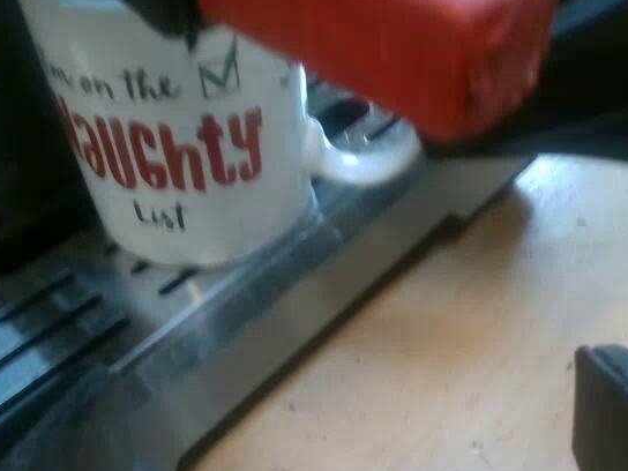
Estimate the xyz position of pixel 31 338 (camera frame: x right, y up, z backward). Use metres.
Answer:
(-0.090, -0.033, -0.226)

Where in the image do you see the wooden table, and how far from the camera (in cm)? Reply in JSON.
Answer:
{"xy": [445, 353], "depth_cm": 27.8}

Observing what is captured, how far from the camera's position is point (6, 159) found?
28.3 cm

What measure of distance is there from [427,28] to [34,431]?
0.232ft

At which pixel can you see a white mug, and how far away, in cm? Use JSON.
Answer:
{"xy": [179, 146], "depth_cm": 20.5}

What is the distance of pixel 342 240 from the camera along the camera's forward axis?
0.852ft

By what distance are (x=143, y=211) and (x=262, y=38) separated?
141 mm

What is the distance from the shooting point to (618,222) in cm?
32.9

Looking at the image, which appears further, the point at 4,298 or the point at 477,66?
the point at 4,298

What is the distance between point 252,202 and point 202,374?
0.191ft

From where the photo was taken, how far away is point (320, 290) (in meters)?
0.257

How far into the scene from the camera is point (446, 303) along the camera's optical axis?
298mm

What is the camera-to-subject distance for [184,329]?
0.228 m

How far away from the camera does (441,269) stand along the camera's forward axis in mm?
312

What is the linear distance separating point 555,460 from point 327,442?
0.080 meters

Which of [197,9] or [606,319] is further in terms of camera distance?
[606,319]

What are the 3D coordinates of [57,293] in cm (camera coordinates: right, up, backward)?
(-8.7, -2.0, -23.9)

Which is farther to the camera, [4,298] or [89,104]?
[4,298]

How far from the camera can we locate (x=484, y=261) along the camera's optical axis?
1.032 feet
